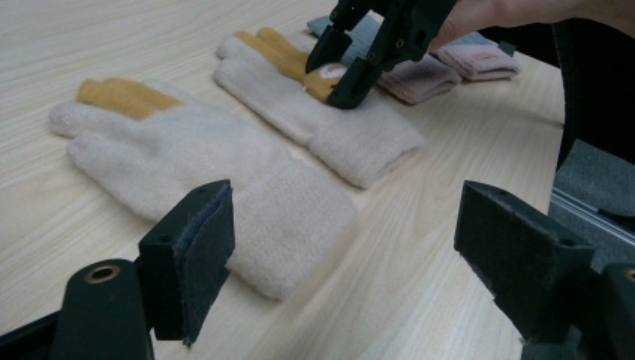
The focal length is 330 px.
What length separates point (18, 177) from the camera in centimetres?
17.7

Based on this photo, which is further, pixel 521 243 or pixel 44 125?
pixel 44 125

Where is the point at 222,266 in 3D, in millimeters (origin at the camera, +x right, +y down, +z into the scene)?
(-27, 24, 91)

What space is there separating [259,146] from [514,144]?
0.216 meters

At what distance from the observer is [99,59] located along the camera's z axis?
25.9 cm

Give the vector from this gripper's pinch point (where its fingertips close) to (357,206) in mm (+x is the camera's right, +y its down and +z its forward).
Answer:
(15, 9, 89)

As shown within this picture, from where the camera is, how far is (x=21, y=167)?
18.2 cm

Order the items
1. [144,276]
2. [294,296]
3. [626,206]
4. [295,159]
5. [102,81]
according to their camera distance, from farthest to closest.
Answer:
1. [626,206]
2. [102,81]
3. [295,159]
4. [294,296]
5. [144,276]

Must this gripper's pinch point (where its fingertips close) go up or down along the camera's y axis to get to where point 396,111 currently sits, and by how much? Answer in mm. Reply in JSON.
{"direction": "up", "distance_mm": 62}

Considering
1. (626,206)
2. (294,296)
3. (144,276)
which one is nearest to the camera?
(144,276)

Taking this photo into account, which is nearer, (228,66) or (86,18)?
(228,66)

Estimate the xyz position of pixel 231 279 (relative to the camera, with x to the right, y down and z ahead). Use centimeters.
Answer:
(-4.2, 4.9, 15.9)

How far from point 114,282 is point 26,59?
0.282 meters

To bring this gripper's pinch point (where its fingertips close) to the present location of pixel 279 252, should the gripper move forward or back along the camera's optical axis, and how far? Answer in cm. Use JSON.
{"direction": "forward", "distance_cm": 3.9}

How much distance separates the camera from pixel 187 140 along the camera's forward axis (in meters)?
0.181

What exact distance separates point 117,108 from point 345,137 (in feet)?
0.481

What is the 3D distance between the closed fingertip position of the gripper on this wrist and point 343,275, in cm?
7.1

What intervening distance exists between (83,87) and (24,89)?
4.8 centimetres

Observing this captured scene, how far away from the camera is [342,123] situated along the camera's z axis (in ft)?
0.751

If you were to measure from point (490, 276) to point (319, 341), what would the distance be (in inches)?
3.53

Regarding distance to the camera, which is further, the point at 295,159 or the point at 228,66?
the point at 228,66

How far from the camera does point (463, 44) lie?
36.1 cm

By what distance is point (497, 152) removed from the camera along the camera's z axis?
0.262 m

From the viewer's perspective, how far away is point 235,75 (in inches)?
10.33

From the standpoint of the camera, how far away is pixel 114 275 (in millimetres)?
63

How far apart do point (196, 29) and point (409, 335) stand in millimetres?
319

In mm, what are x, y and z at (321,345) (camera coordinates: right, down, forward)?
(2, 74, 146)
